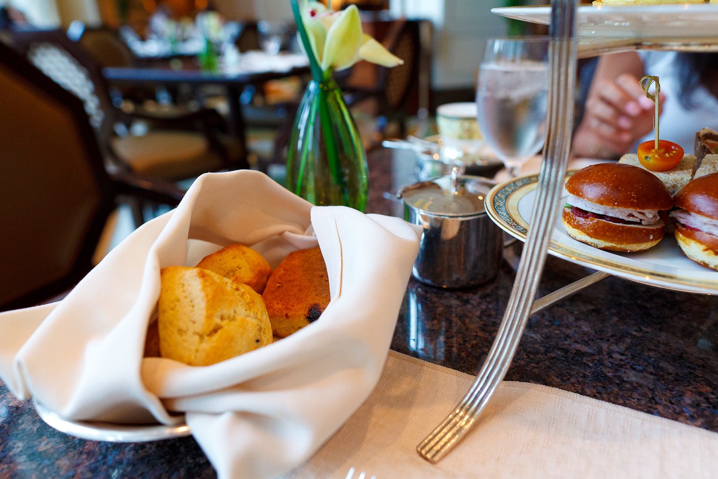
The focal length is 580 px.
Not the pixel distance, the real one: how far is the brioche slider near (x=615, y=208) from the green glass vase near (x=326, y=151)? Tell me briefly.
Answer: Estimated: 0.234 meters.
Report the depth value at the stemmed glass near (x=513, y=98). Answer in a sentence.
Answer: I'd estimate 0.569 meters.
What's nearer the camera in this picture, the silver sugar bowl near (x=454, y=231) or the brioche slider near (x=615, y=208)? Tell me briefly.
Answer: The brioche slider.
Depth of the spot at pixel (x=397, y=398) from the viewer? Tell me briefly.
Answer: Maybe 0.342 meters.
